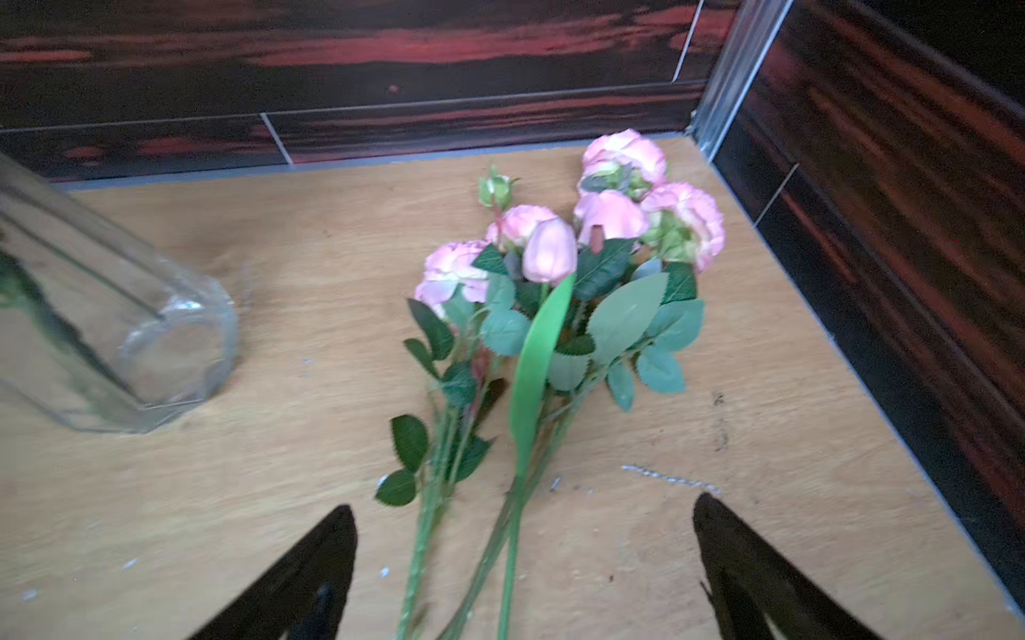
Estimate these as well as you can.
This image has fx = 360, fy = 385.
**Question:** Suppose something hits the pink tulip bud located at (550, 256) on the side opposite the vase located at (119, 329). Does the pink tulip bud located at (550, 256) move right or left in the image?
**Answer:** Left.

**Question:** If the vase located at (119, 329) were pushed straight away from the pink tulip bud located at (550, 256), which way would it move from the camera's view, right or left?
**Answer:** Left.

